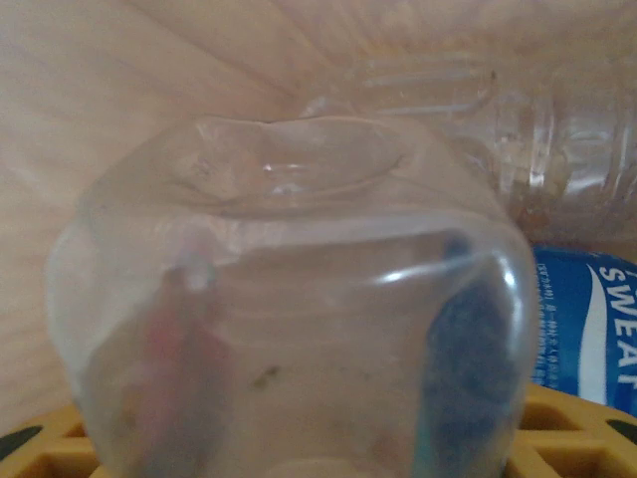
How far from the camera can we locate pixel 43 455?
57mm

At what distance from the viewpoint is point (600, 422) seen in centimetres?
6.2

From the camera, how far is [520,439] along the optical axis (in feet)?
0.191

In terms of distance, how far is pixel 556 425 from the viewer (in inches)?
2.57

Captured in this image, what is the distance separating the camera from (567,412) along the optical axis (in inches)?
2.55

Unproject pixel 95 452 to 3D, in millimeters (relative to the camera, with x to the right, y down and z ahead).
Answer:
(-34, 33, 59)

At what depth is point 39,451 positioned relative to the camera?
2.28 inches

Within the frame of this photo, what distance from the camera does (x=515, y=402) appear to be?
0.235 feet

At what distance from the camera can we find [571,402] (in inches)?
2.68

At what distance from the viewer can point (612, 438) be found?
0.189 feet
